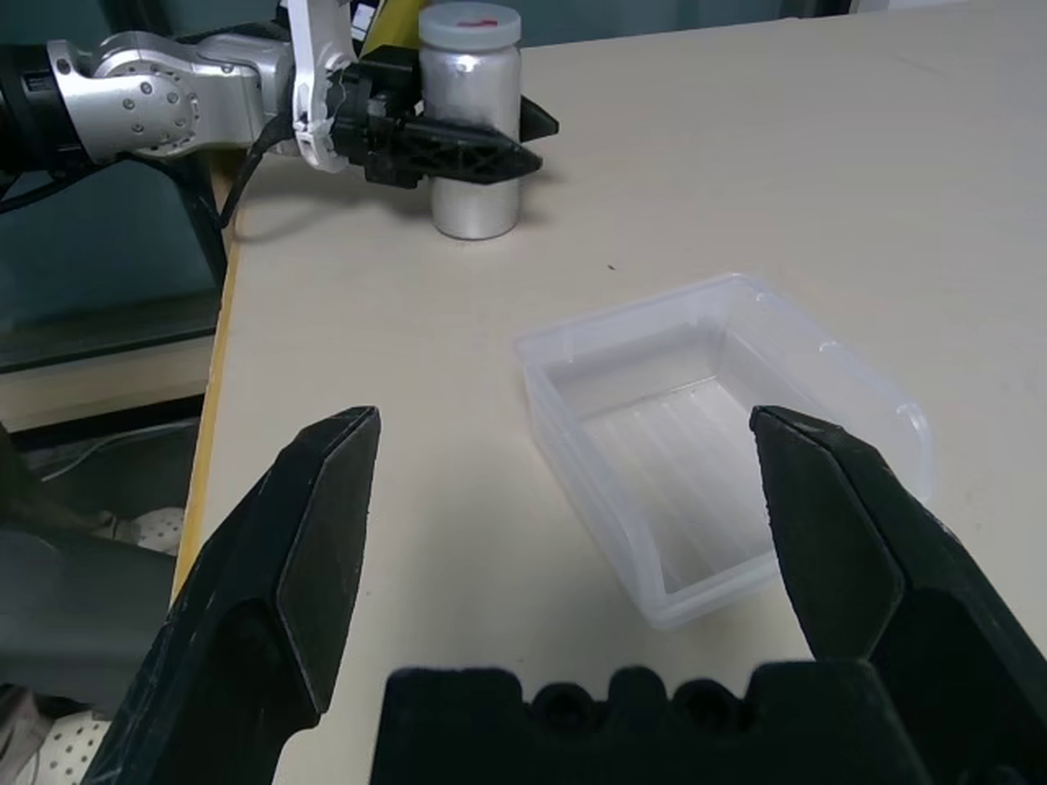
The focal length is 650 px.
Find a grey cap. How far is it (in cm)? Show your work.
Location: (452, 25)
Endpoints: (419, 26), (521, 26)
Size in pixels = 521 - 419 = 102 px
Actual size ≈ 5.1 cm
Depth = focal length × actual size / size in pixels = 650 × 5.1 / 102 = 32.5 cm
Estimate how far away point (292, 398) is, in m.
0.270
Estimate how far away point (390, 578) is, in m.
0.202
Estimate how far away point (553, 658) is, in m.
0.180
